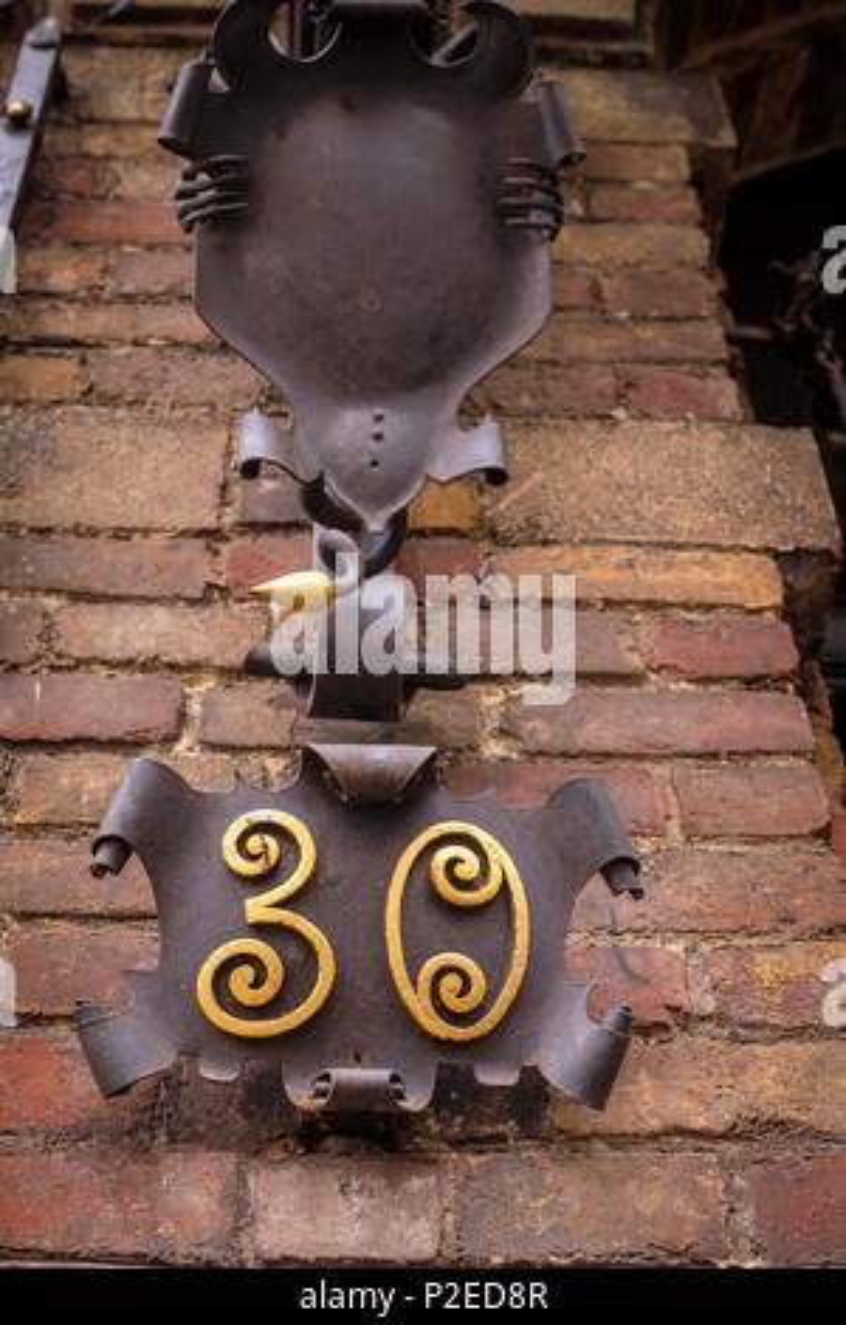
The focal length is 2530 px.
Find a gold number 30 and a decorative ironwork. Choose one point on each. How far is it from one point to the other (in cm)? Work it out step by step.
Gold number 30: pixel (435, 979), depth ≈ 151.3 cm
Decorative ironwork: pixel (362, 931), depth ≈ 153.3 cm
Gap in the image plane ≈ 5.2 cm
Depth gap = 153.3 - 151.3 = 2.0 cm
Distance = √(gap in the image plane² + depth gap²) = √(5.2² + 2.0²) = 5.6 cm
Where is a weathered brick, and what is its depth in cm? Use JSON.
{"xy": [661, 723], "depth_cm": 175.4}
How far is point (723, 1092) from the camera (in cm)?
157.6
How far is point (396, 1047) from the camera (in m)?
1.505
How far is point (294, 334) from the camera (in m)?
1.703
